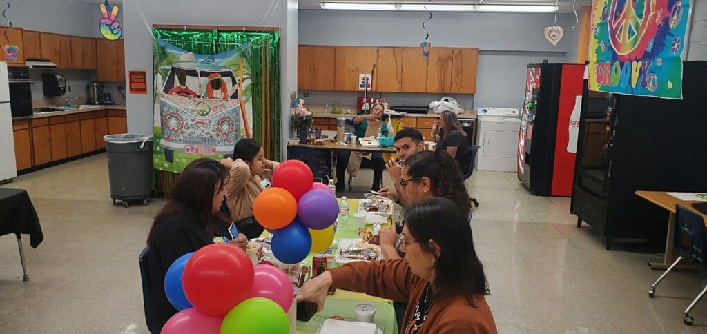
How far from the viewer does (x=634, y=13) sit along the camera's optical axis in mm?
5004

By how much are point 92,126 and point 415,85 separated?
6.64 meters

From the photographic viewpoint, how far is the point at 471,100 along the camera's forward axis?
35.9 feet

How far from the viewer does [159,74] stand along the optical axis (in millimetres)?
6602

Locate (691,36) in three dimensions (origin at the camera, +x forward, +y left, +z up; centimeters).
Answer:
(580, -387, 149)

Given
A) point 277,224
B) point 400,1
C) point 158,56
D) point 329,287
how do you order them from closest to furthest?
point 329,287 < point 277,224 < point 158,56 < point 400,1

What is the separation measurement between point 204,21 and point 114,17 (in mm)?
1129

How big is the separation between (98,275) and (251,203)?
5.50 ft

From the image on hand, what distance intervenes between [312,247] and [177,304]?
3.67ft

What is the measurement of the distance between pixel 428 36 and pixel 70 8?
738cm

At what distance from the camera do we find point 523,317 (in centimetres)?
397

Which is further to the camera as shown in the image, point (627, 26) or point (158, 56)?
point (158, 56)

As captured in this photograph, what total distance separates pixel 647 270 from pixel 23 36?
9814 mm

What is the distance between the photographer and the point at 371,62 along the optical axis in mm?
10570

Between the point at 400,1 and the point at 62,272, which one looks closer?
the point at 62,272

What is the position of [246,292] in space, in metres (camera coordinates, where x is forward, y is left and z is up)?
(1.53, 0.32, -0.38)

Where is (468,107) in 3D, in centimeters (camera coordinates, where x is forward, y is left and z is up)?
(1096, -249, 128)

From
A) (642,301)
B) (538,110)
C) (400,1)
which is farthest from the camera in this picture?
(400,1)

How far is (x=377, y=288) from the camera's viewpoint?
6.96ft

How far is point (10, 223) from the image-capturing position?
421 cm

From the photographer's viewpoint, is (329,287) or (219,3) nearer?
(329,287)

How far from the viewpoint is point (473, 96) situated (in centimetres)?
1089

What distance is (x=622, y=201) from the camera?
5395 millimetres
